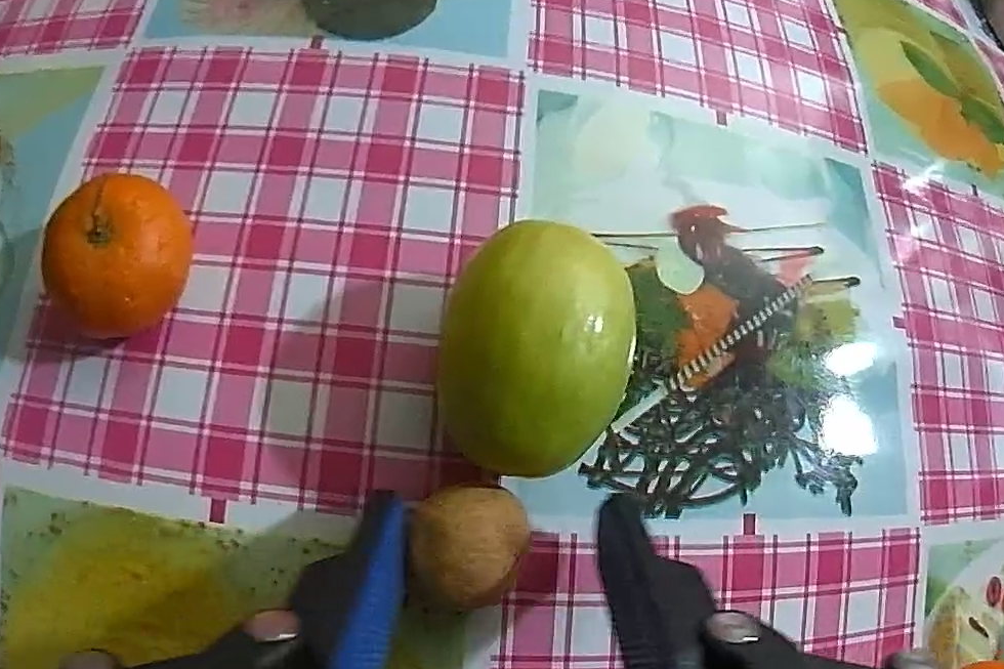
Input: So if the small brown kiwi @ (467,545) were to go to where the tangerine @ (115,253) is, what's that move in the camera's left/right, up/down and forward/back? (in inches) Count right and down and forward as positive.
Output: [-2.9, -2.2, 0.0]
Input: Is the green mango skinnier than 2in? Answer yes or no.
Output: yes
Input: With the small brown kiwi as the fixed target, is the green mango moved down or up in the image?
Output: down
